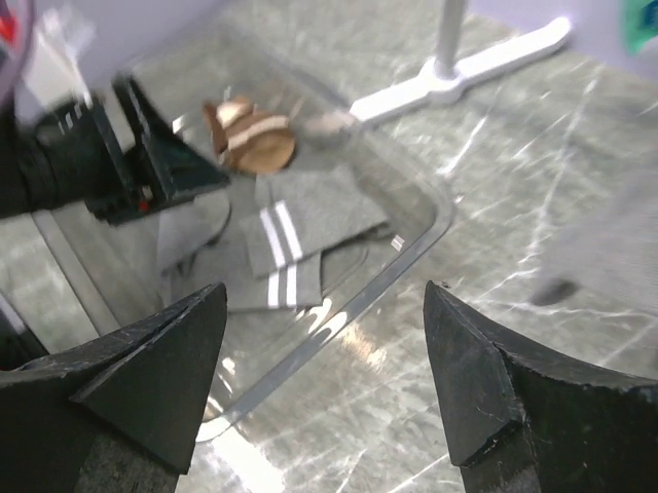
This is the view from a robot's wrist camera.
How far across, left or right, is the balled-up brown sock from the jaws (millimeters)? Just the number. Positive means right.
-101

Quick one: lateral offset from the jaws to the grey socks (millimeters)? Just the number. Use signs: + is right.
-54

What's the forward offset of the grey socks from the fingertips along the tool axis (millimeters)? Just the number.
199

